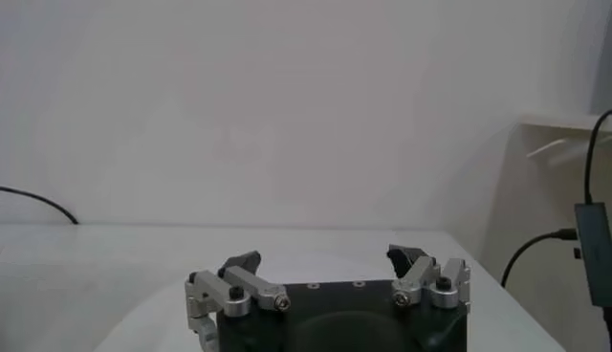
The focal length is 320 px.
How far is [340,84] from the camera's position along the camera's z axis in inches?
21.30

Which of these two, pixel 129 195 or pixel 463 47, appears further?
pixel 129 195

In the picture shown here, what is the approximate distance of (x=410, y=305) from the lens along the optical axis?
0.15 m

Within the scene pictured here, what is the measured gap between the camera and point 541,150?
516 mm

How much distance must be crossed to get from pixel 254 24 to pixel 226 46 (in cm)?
6.0

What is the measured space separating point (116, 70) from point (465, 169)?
0.65 meters

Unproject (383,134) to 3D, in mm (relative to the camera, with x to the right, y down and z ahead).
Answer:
(134, -85, 562)

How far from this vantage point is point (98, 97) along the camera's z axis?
556mm

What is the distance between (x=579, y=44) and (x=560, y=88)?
7.0 cm

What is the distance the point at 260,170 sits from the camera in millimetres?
586

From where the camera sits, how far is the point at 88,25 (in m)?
0.53

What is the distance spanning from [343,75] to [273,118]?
14.1 centimetres

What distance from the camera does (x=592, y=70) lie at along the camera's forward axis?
20.59 inches

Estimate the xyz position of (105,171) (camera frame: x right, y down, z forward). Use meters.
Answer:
(-0.385, -0.020, 0.592)

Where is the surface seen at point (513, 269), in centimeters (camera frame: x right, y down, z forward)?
(38.1, 16.2, 58.0)

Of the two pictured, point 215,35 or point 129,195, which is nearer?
point 215,35

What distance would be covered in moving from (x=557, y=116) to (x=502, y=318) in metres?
0.31

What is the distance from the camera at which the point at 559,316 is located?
0.55 metres

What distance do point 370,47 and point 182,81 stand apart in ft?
1.08

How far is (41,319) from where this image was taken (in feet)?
1.14
